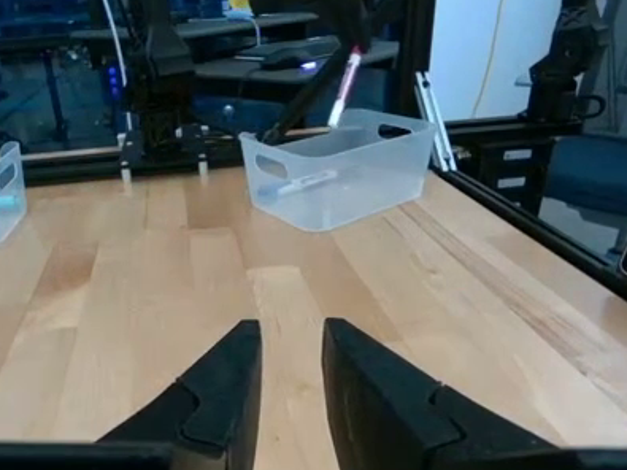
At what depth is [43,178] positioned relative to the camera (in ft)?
2.244

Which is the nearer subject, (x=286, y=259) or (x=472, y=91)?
(x=286, y=259)

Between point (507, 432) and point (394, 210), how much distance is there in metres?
0.545

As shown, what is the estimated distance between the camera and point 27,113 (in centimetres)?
297.5

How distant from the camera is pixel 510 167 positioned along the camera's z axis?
0.856 metres

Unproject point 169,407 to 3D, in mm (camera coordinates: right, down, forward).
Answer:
(-19, 22, 64)

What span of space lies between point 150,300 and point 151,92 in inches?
14.75

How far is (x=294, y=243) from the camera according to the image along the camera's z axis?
1.700 ft

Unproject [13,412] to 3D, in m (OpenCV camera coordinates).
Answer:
(-0.189, 0.112, 0.299)

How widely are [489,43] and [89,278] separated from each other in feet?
10.658

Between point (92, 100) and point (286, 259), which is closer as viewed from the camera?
point (286, 259)

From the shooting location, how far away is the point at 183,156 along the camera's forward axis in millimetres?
721

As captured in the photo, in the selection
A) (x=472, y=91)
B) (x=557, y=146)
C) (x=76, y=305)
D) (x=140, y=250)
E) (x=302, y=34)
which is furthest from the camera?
(x=472, y=91)

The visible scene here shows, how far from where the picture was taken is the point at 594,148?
6.072ft

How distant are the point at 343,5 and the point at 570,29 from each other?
43.0cm

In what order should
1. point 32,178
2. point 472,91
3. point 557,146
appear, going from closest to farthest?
point 32,178
point 557,146
point 472,91

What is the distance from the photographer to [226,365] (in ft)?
0.255

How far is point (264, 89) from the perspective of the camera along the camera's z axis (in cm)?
110.8

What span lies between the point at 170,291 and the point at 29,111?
10.241ft

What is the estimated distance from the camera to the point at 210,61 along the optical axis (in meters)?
1.321

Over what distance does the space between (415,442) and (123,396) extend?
11.81 inches

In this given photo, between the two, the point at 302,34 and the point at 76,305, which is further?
the point at 302,34

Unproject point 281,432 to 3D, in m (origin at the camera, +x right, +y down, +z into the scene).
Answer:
(-0.019, 0.115, 0.296)
